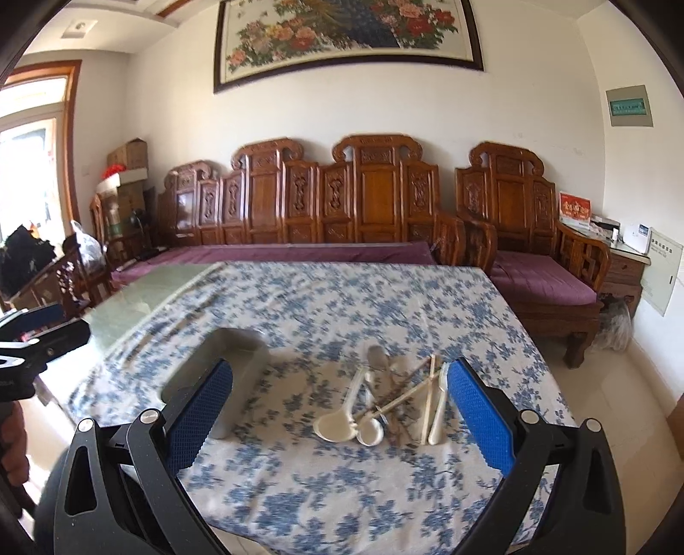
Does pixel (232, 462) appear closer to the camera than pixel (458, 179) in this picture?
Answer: Yes.
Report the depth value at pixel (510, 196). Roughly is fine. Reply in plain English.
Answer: 4 ft from the camera.
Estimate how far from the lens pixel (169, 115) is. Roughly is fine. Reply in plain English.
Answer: 5 ft, roughly.
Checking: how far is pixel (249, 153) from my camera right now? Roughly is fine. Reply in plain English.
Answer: Looks like 5 ft.
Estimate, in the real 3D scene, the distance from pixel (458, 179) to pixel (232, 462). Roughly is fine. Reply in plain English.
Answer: About 5 ft, straight-line.
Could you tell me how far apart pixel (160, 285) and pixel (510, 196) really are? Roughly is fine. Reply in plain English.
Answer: 6 ft or so.
